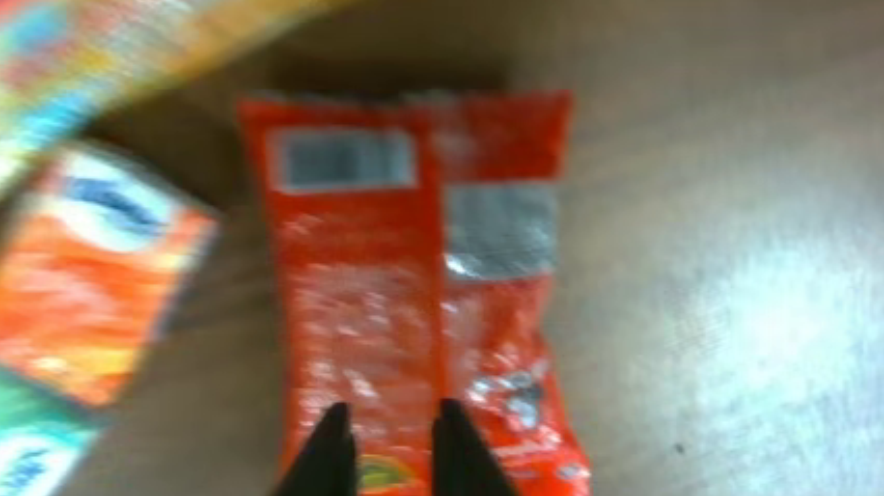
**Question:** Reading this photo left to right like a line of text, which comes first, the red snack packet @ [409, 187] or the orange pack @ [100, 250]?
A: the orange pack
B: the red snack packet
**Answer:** A

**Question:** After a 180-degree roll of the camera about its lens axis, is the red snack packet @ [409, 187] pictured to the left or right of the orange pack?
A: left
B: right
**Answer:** A

